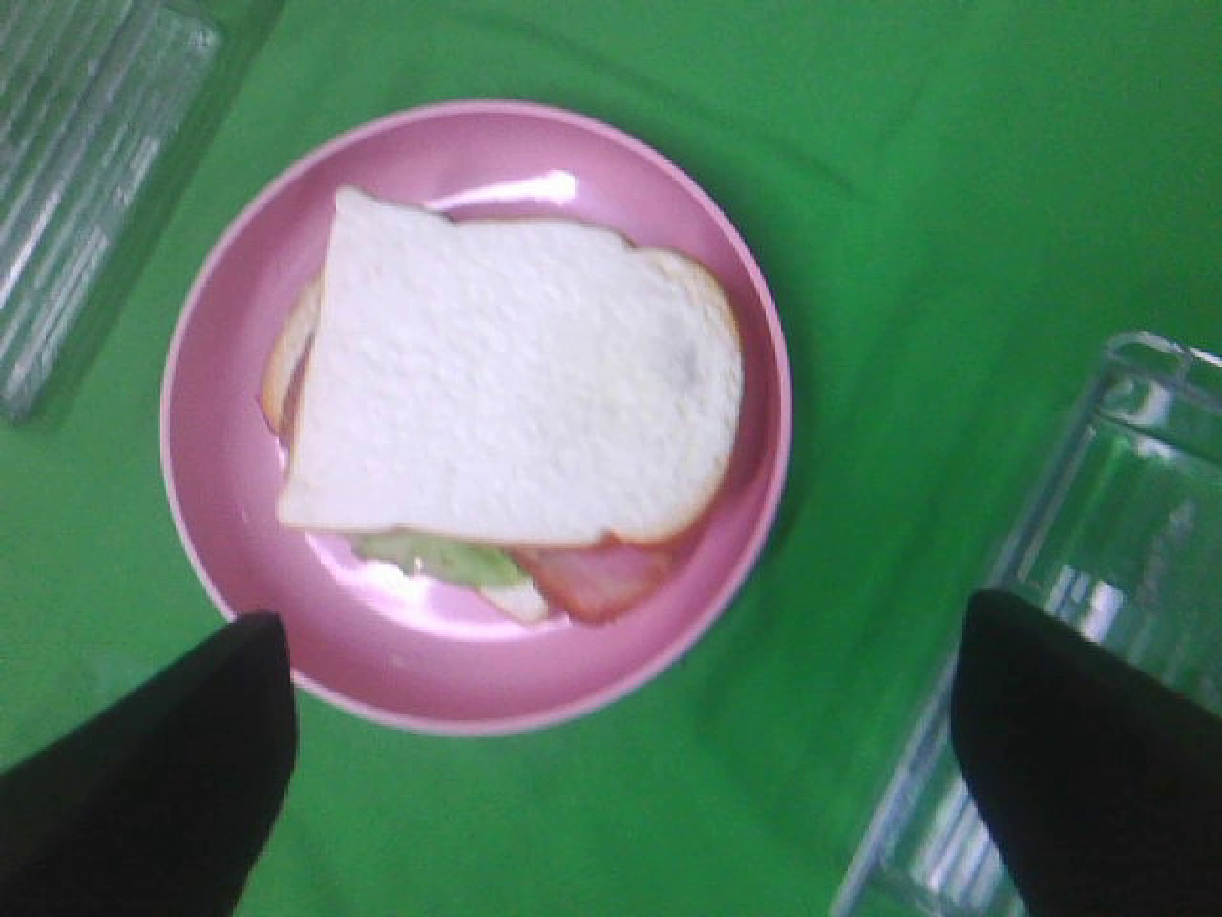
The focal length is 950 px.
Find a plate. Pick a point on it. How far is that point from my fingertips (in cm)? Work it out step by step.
Where the fingertips would meet: at (613, 673), depth: about 12.0 cm
Plate: at (405, 650), depth: about 31.9 cm
Ahead = object depth - fingertip depth = 31.9 - 12.0 = 19.9 cm
Right of the fingertips: about -6.9 cm
Down from the fingertips: about 4.4 cm
Straight-line distance = sqrt(ahead^2 + right^2 + down^2) = sqrt(19.9^2 + (-6.9)^2 + 4.4^2) = 21.5 cm
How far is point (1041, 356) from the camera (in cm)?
31.5
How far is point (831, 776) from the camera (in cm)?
31.4
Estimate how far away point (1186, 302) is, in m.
0.310
